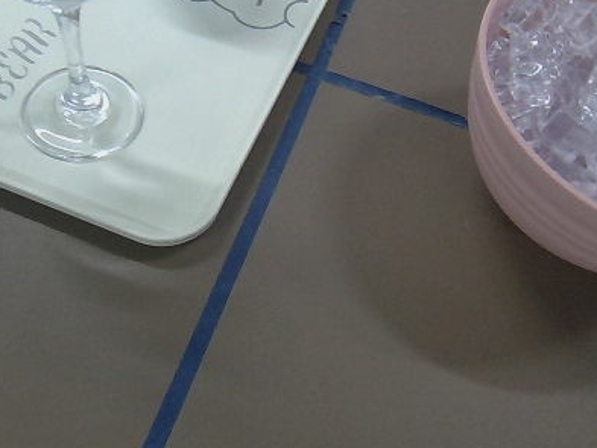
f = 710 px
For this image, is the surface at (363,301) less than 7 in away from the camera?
nope
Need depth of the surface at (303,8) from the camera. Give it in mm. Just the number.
496
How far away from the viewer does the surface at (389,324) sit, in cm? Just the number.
38
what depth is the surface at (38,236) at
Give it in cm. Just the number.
38
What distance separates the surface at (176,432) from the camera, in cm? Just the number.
34
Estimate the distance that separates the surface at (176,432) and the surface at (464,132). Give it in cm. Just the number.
26
